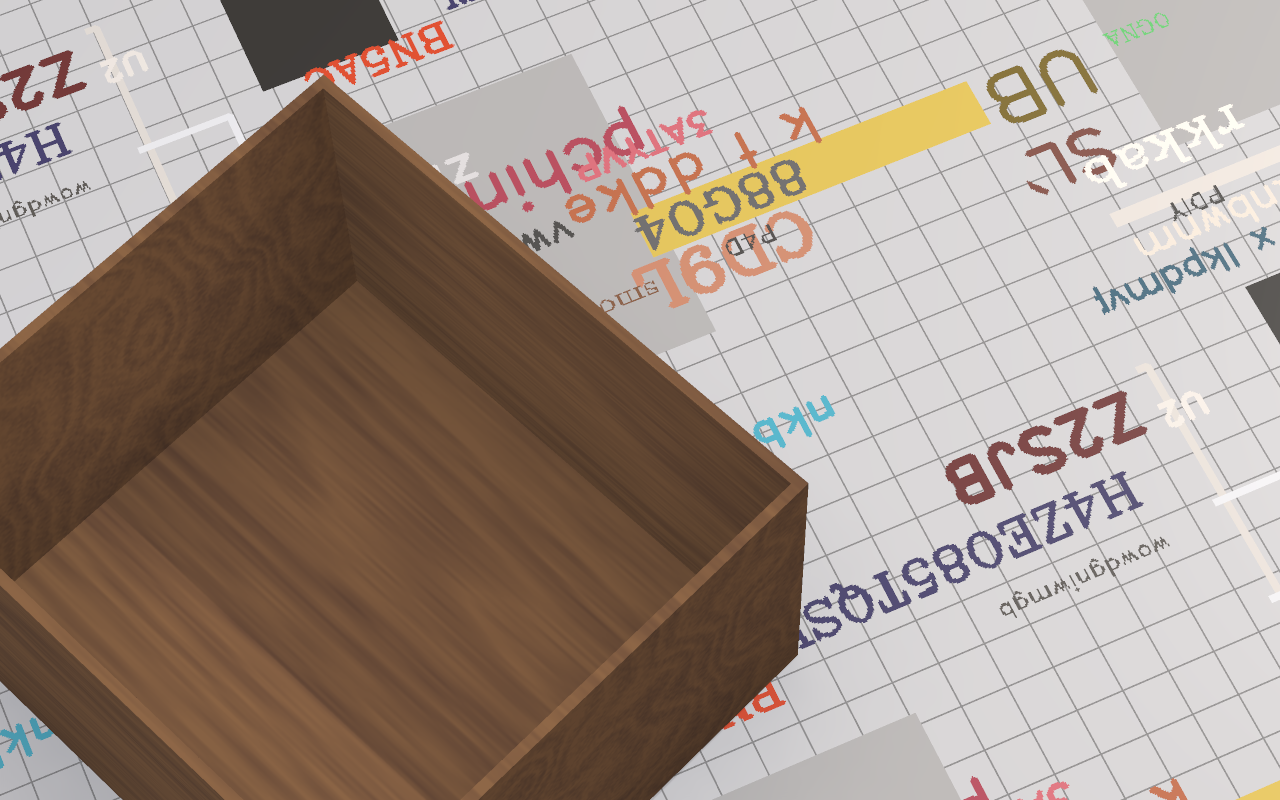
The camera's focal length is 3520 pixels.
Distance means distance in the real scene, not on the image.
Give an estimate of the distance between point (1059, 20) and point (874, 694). 17.5 cm
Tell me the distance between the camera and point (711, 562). 66.3 cm
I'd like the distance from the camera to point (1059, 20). 81.6 cm
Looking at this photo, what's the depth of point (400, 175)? 71.5 cm
